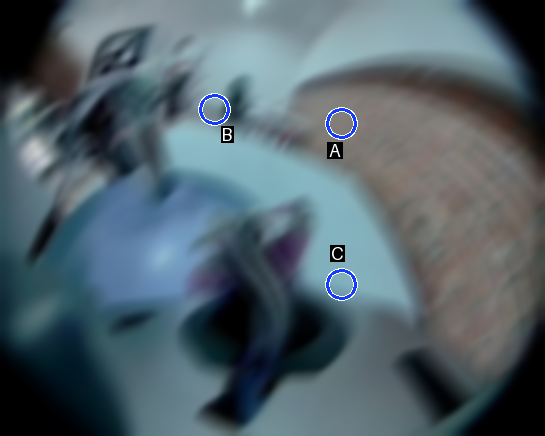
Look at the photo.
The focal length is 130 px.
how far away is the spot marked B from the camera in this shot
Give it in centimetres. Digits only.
263.3
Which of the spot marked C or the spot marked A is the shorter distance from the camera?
spot marked C
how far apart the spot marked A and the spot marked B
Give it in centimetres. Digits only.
349.3
